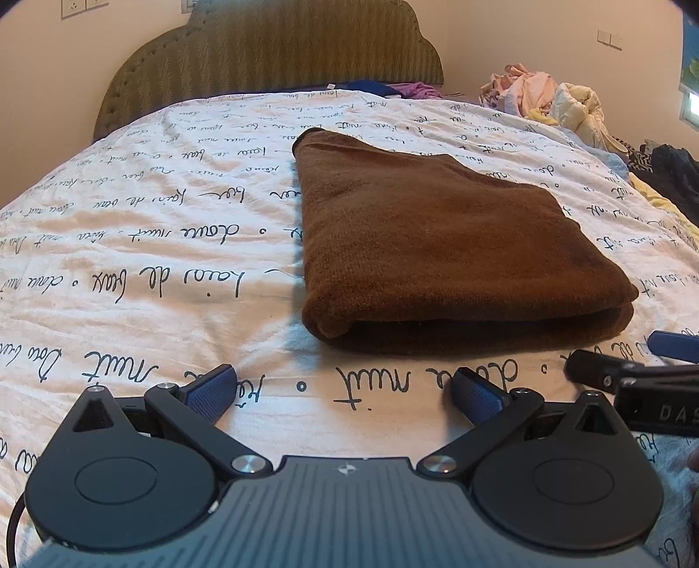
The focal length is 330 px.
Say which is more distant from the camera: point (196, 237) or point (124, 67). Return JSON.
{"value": "point (124, 67)"}
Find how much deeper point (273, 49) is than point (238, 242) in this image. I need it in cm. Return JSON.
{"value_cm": 77.4}
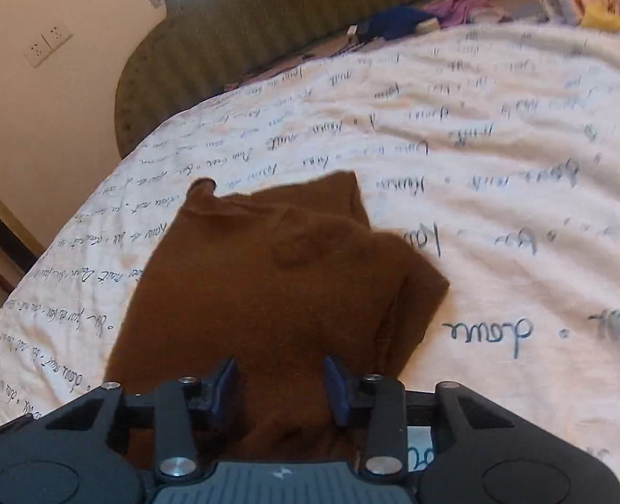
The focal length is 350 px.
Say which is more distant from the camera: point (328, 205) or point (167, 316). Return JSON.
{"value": "point (328, 205)"}
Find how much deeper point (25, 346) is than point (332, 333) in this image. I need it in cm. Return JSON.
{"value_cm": 18.8}
